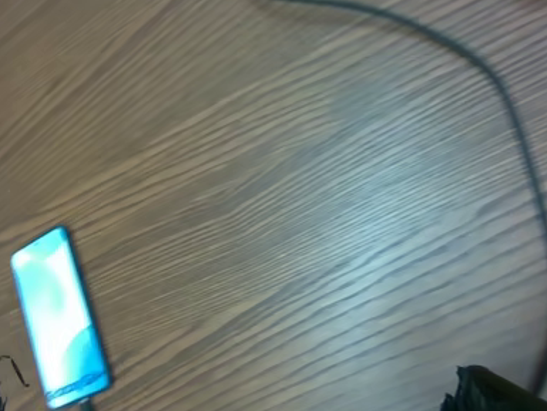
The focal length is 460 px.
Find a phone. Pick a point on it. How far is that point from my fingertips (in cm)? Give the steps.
Where the fingertips would meet: pixel (232, 388), depth ≈ 9.5 cm
Phone: pixel (74, 374), depth ≈ 41.9 cm
Forward = object depth − fingertip depth = 41.9 − 9.5 = 32.4 cm
Right of the fingertips ≈ -14.4 cm
Down from the fingertips ≈ 10.8 cm
Straight-line distance = √(forward² + right² + down²) = √(32.4² + (-14.4)² + 10.8²) = 37.1 cm
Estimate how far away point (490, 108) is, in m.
0.308
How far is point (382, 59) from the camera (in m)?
0.340
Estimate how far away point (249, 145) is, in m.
0.378
